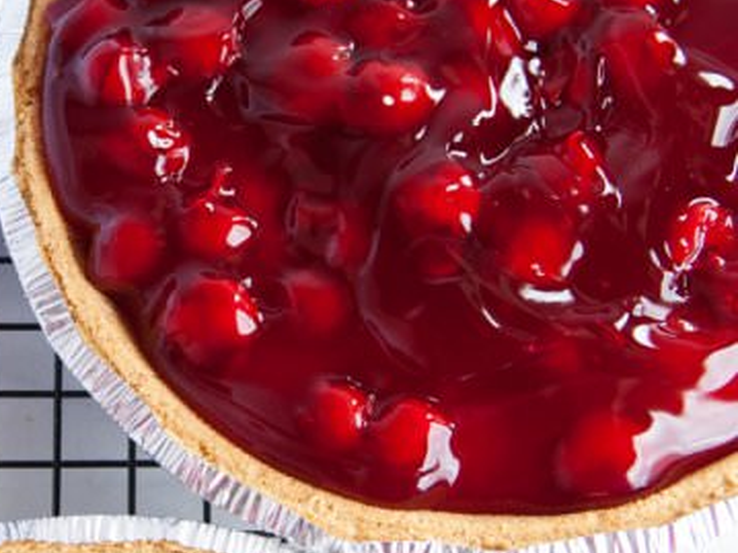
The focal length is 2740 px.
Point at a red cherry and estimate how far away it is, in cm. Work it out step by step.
Location: (210, 317)
Edges: (161, 325), (257, 311)
Span in pixels = sqrt((257 - 161)^2 + (325 - 311)^2) = 97 px
Physical span: about 2.0 cm
Distance = focal length * physical span / span in pixels = 2740 * 2.0 / 97 = 56.5 cm
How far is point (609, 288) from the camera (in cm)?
55.9
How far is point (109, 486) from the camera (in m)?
0.641
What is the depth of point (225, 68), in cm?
57.9
